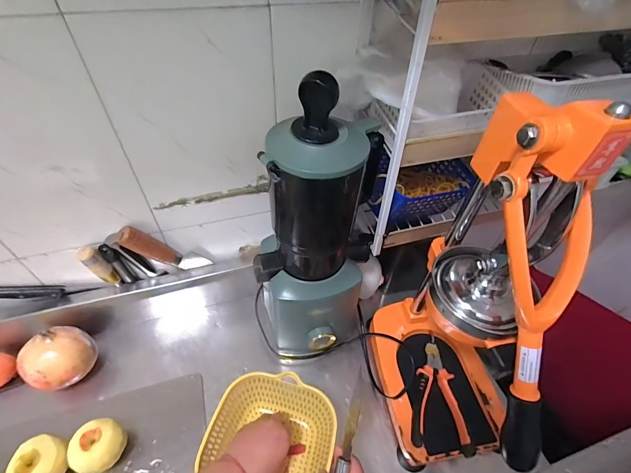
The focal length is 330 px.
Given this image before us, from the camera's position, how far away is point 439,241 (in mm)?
474

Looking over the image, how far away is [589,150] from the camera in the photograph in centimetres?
24.7

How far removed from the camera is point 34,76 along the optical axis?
1.141 ft

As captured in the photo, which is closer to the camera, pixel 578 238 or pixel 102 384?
pixel 578 238

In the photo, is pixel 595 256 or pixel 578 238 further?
pixel 595 256

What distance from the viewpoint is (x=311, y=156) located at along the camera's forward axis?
331 mm

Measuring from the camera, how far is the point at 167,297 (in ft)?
2.103

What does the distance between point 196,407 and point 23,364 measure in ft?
0.836

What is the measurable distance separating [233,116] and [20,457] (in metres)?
0.523

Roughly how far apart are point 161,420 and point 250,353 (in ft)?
0.556

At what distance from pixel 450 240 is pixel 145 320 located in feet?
1.832

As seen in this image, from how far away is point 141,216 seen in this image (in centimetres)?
50.1

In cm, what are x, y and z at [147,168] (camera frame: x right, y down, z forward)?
(-23.3, -9.4, 45.5)

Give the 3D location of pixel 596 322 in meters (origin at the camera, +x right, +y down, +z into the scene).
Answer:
(0.744, 0.229, 0.867)

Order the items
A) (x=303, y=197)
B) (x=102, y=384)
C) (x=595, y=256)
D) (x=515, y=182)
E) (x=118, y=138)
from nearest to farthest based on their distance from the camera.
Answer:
(x=515, y=182) < (x=303, y=197) < (x=118, y=138) < (x=102, y=384) < (x=595, y=256)

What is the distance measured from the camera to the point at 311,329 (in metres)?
0.521

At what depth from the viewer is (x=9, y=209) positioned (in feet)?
1.442

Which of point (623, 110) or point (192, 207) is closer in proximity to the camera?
point (623, 110)

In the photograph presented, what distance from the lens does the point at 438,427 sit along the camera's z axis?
50.1 centimetres

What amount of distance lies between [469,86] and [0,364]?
83.6cm

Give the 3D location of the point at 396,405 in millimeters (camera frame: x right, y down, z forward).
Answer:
(126, 265, 511)

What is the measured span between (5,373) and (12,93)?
0.443 metres

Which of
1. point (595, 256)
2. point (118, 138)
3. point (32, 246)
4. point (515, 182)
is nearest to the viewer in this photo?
point (515, 182)
